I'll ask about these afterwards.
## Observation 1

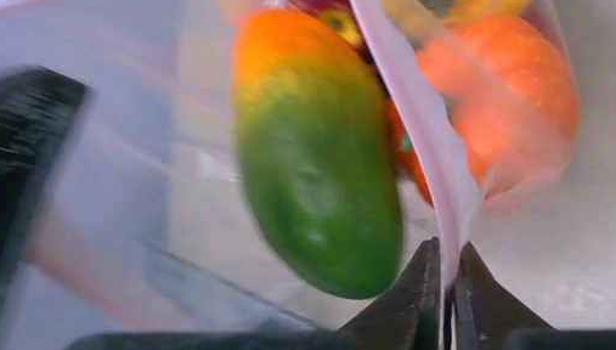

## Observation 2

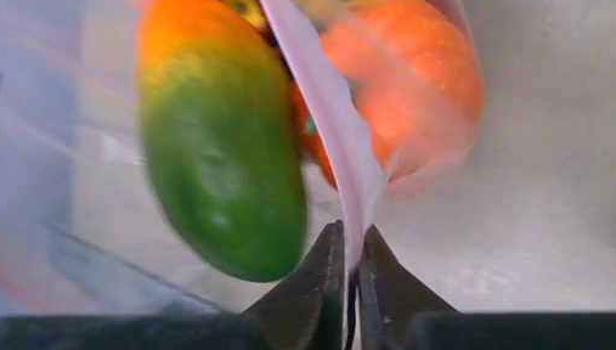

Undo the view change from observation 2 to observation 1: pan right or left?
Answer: right
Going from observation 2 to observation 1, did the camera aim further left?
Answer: yes
